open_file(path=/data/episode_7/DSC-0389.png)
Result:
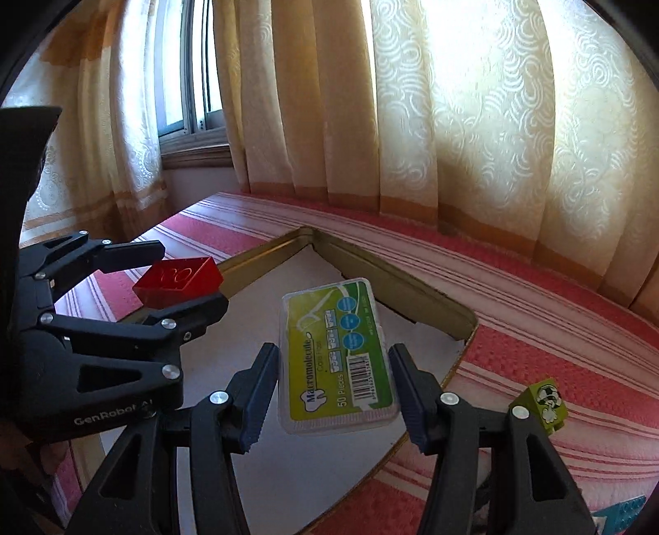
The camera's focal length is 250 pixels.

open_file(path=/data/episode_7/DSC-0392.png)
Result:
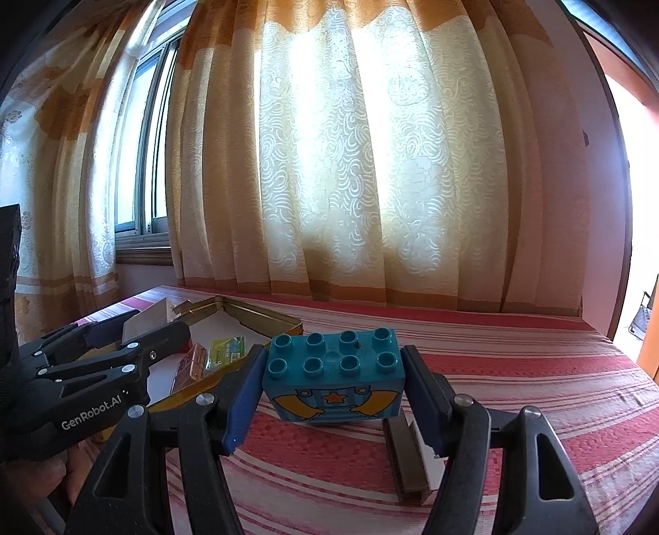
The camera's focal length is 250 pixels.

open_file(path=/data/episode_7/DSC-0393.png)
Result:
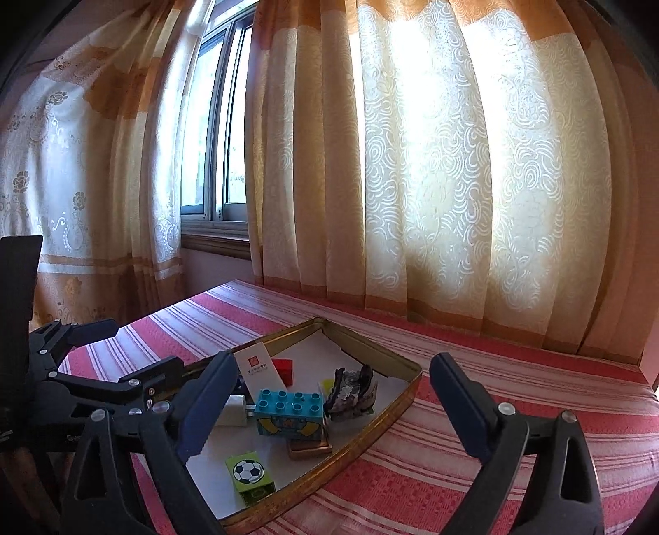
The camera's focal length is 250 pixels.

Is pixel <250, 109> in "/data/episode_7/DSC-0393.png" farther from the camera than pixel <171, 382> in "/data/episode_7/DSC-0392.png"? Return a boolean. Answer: true
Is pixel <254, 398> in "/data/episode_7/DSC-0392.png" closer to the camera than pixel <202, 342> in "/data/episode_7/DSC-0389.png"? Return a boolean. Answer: true
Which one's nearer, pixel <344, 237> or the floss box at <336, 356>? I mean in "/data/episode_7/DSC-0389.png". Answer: the floss box at <336, 356>
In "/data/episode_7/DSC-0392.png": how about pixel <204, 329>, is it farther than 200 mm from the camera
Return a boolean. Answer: true
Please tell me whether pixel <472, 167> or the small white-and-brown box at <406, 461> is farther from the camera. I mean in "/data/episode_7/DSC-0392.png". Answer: pixel <472, 167>
